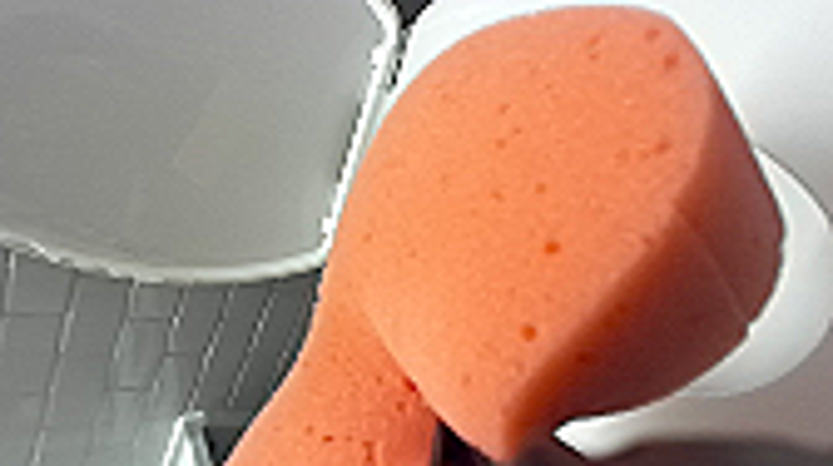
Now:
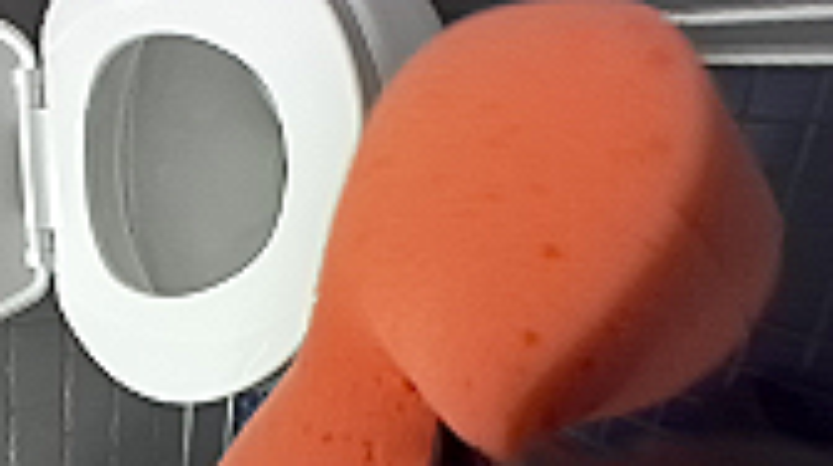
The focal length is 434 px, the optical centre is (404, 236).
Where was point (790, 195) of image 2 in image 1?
out of view
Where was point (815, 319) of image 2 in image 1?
out of view
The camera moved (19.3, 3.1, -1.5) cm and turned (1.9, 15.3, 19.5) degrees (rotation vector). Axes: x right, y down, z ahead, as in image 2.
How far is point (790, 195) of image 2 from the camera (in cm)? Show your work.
In image 1: out of view, so can't triangulate
Depth ≈ 42.3 cm
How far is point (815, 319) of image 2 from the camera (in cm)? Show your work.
In image 1: out of view, so can't triangulate
Depth ≈ 41.9 cm
